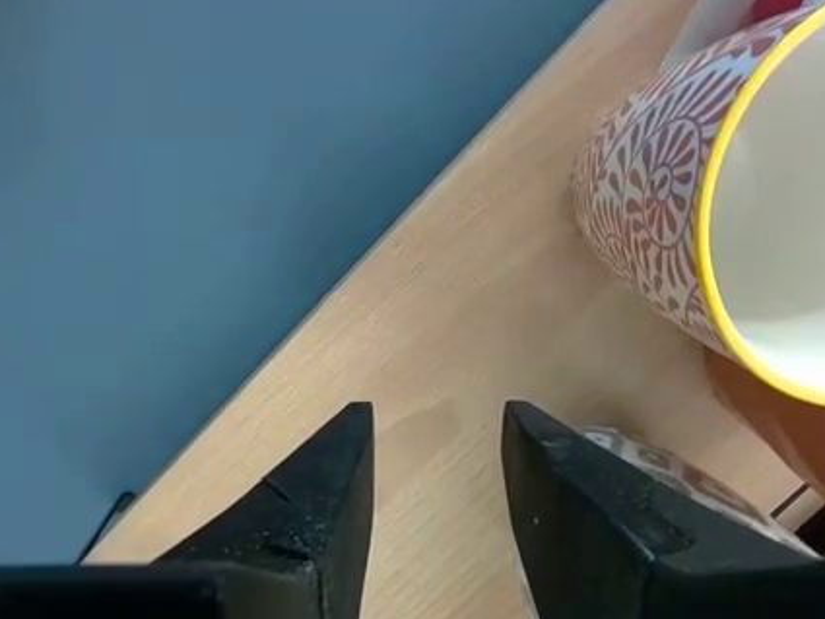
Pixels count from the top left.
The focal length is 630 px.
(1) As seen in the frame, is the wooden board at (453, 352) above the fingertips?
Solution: yes
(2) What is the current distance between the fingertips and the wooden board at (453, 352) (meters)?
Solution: 0.133
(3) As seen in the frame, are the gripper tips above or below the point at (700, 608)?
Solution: above
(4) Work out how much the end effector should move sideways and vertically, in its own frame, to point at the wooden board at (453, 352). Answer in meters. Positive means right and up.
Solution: 0.011, -0.036
